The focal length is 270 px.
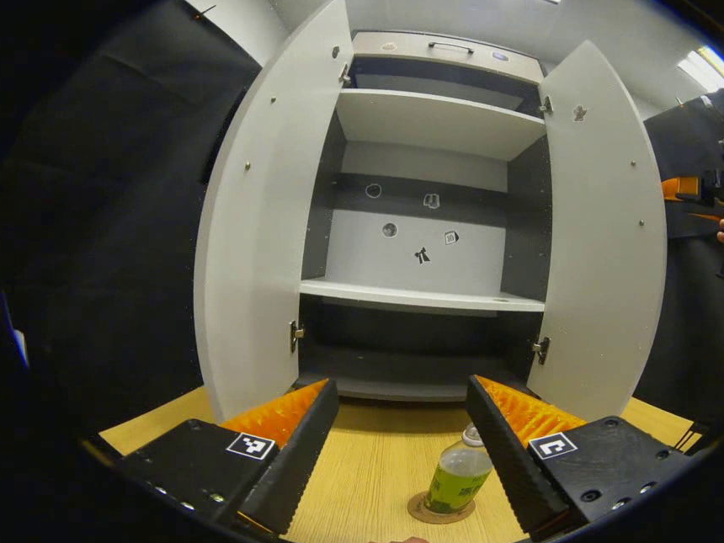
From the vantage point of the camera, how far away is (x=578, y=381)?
0.28m

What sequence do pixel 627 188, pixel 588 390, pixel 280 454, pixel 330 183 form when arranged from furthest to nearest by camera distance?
pixel 330 183 → pixel 588 390 → pixel 627 188 → pixel 280 454

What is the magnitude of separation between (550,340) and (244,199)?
519mm

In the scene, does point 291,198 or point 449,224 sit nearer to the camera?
point 291,198

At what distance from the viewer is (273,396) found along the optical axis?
12.76 inches

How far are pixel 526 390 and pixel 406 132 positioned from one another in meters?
0.72

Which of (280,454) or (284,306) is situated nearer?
(280,454)

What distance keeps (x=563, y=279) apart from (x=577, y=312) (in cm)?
8.0

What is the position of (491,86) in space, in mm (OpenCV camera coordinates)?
(296, -534, 473)

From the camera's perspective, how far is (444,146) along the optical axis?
63.7 cm

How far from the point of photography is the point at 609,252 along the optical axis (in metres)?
0.26

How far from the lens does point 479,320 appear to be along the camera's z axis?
2.234ft

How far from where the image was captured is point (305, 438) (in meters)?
0.09

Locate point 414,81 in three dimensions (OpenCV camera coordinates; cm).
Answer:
(10.6, -55.1, 52.5)

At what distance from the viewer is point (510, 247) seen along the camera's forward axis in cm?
63.2

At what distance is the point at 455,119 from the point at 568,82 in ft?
0.92

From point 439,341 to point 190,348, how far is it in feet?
3.15

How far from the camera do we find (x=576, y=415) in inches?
10.31

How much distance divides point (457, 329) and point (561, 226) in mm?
419

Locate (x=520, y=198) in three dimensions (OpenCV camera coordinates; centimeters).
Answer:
(38.9, -21.0, 57.4)

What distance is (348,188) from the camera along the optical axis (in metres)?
0.70

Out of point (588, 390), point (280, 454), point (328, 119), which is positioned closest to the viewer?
point (280, 454)

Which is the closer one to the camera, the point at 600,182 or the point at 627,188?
the point at 627,188
